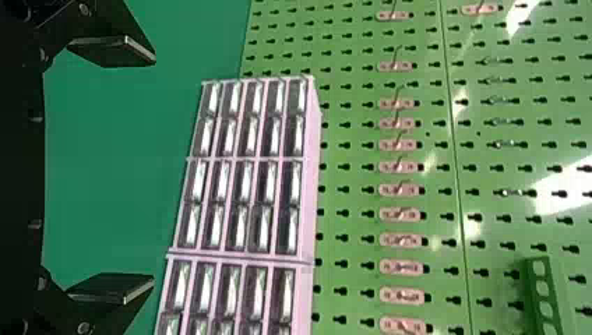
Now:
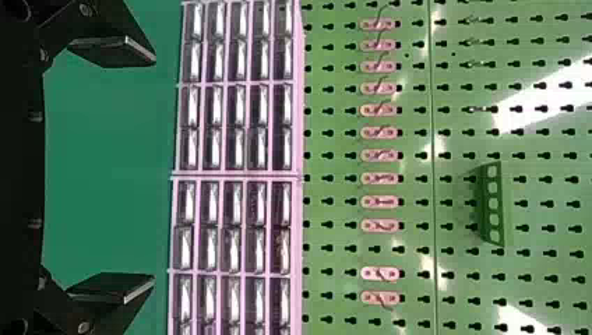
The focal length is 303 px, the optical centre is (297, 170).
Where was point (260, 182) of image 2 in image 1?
[260, 267]
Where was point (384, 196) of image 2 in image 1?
[407, 289]
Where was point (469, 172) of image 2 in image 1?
[510, 266]
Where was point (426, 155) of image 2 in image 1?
[455, 243]
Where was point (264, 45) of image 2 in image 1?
[276, 122]
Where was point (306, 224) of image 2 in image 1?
[315, 317]
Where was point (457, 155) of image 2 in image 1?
[492, 245]
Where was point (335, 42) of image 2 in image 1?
[352, 120]
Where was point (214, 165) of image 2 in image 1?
[213, 244]
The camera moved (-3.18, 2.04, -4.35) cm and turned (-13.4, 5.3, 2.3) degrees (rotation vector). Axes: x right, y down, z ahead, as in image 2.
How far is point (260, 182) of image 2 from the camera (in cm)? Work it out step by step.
Match in image 1: (260, 267)
Lens distortion: small
Without the rotation = (260, 267) rotated by (13.4, -5.3, -2.3) degrees = (236, 196)
Parallax in x = 236 - 260 = -24 px
Pixels from centre = 236 - 297 = -61 px
Depth = (focal length * move right - pixels from centre * move ahead) / parallax = (303 * (-3.18) - (-61) * (-4.35)) / (-24) = (-963.54 - 265.35) / (-24) = -1228.89 / (-24) = 51.2 cm
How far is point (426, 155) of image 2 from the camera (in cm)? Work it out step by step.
Match in image 1: (455, 243)
Lens distortion: small
Without the rotation = (455, 243) rotated by (13.4, -5.3, -2.3) degrees = (419, 164)
Parallax in y = 164 - 155 = 9 px, too small to triangulate
Depth ~ 64.7 cm
